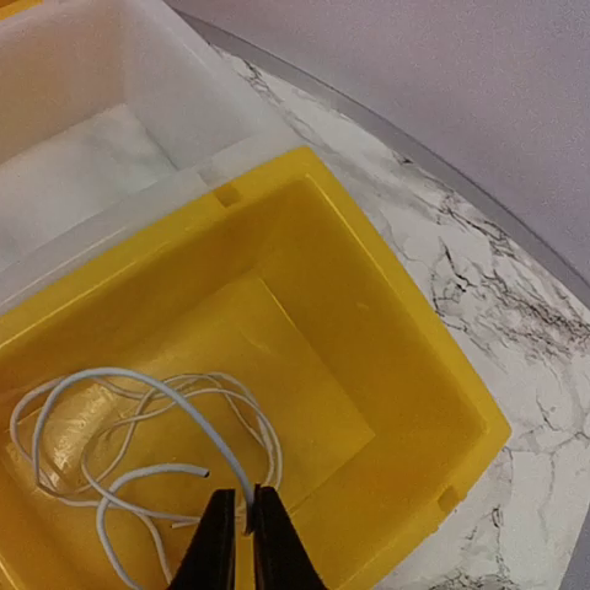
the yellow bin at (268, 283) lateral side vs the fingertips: right
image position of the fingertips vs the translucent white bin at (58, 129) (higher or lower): lower
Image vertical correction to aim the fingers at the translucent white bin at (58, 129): up
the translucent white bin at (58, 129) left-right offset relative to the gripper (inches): left by 3.8
